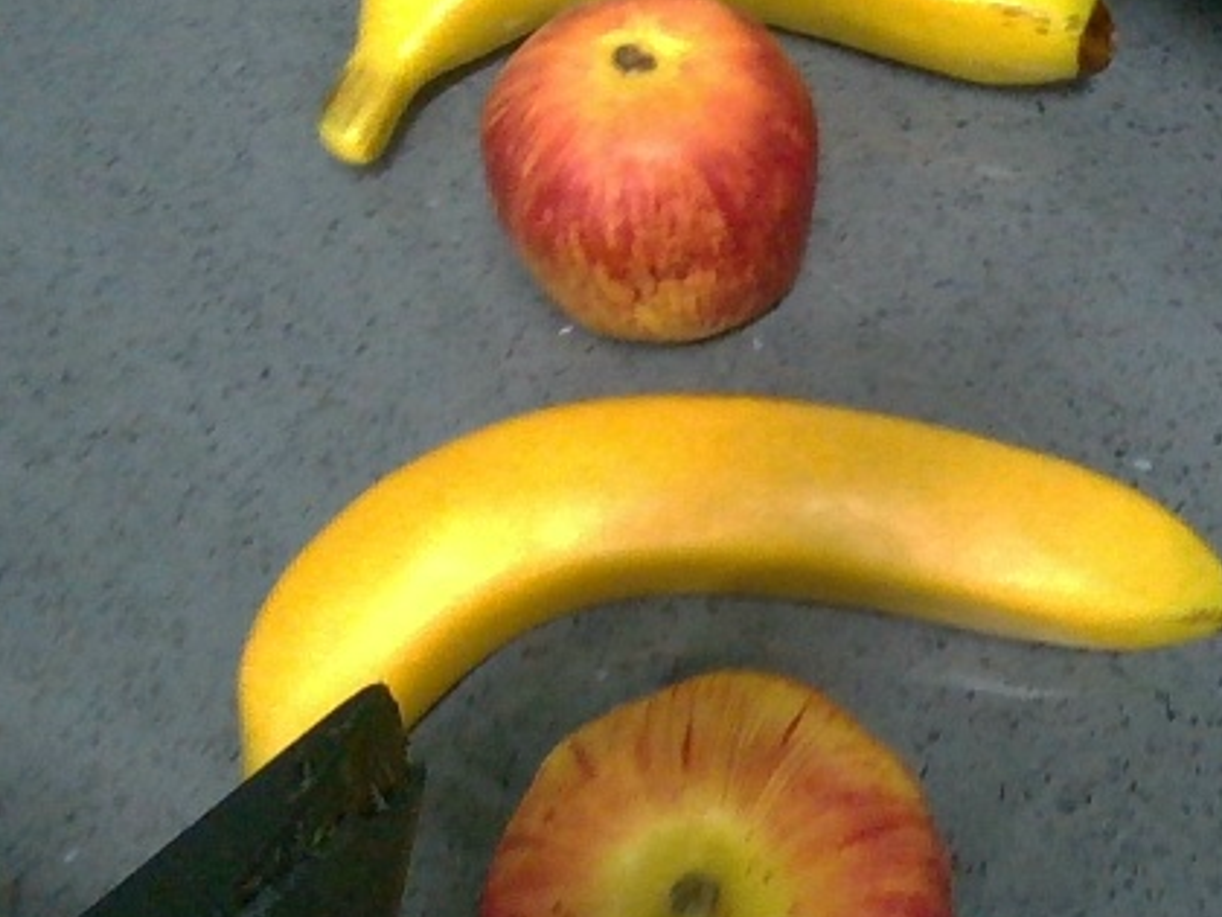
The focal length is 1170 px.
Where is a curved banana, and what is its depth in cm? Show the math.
Location: (568, 507)
Endpoints: (262, 607), (1127, 488)
Size in pixels = sqrt((1127 - 262)**2 + (607 - 488)**2) = 873 px
Real size ~ 16.1 cm
Distance = focal length * real size / size in pixels = 1170 * 16.1 / 873 = 21.6 cm
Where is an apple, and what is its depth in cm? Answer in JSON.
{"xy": [717, 895], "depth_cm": 15.6}
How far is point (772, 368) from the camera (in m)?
0.265
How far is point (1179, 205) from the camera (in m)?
0.284
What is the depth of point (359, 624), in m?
0.209
